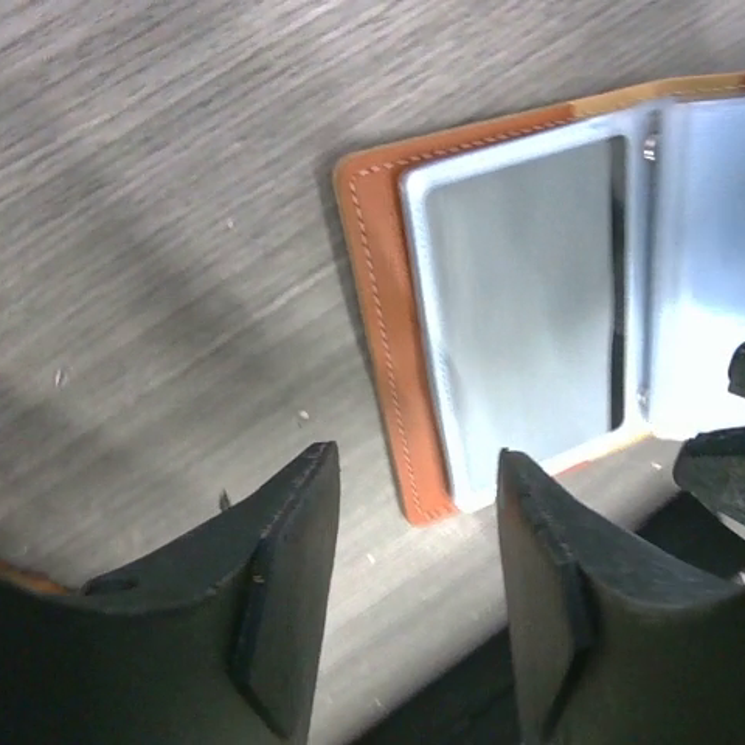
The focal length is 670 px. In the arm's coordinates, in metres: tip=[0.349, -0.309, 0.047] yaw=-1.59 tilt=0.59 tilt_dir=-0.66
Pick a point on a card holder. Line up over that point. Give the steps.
Card holder: pixel (593, 236)
Where the gripper would land: (381, 414)
Error right in the image ≈ 0.054 m
Error up in the image ≈ 0.042 m
Image right, in the arm's axes = (cos(yaw), sin(yaw)) = (cos(-1.59), sin(-1.59)) = (-0.019, -1.000)
Image up, in the arm's axes = (-sin(yaw), cos(yaw)) = (1.000, -0.019)
Move = error right * image right + error up * image up = 0.054 * (-0.019, -1.000) + 0.042 * (1.000, -0.019) = (0.041, -0.055) m
Target = tip + move = (0.349, -0.309) + (0.041, -0.055) = (0.390, -0.364) m
Distance to move = sqrt(0.041^2 + (-0.055)^2) = 0.069 m
Lined up already (within 0.02 m)? 0.069 >= 0.02, so no
